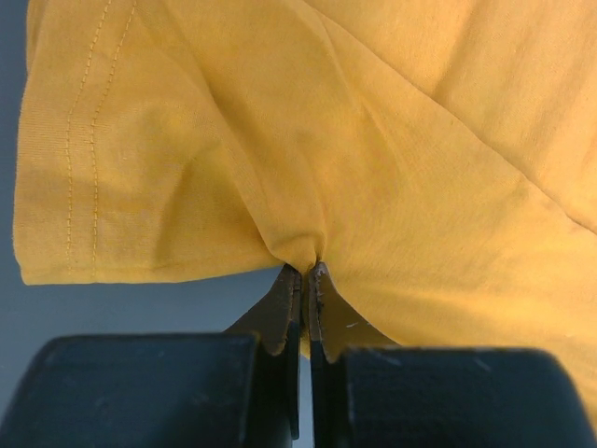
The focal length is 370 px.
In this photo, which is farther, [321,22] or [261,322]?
[321,22]

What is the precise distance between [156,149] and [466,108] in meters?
0.119

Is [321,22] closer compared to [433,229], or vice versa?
[321,22]

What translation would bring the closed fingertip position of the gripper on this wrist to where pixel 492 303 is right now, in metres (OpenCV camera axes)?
(0.086, 0.017, 0.017)

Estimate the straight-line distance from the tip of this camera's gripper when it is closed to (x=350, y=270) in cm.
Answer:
1.8

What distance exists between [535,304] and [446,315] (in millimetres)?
46

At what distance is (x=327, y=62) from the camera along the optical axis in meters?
0.129

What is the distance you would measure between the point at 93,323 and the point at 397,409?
0.520ft

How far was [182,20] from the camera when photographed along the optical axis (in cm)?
12.2

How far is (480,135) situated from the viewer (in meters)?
0.145

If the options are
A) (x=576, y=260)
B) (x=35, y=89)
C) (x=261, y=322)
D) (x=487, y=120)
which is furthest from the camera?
(x=576, y=260)

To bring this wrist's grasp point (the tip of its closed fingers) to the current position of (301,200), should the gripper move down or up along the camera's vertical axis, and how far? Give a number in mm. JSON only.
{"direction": "up", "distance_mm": 28}

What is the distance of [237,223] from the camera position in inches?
5.63

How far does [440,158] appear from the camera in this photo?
14.3cm

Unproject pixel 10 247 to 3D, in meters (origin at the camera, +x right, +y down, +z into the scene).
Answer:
(-0.112, 0.009, 0.138)

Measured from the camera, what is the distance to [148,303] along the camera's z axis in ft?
0.504

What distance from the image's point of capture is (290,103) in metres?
0.132

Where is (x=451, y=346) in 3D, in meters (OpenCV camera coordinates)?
(0.014, 0.011, 0.033)

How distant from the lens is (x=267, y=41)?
12.7cm

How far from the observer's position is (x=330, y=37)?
12.9cm

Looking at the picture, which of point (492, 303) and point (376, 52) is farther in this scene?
point (492, 303)

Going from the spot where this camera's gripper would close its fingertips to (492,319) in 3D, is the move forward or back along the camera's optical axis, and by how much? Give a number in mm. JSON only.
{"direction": "forward", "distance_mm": 20}

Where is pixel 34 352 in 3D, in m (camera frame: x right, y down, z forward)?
(-0.115, 0.054, 0.153)

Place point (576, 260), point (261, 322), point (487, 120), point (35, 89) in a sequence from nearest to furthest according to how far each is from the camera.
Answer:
point (261, 322) < point (35, 89) < point (487, 120) < point (576, 260)

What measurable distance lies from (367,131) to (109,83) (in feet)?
0.305

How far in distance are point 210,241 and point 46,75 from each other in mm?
78

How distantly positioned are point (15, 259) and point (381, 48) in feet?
0.527
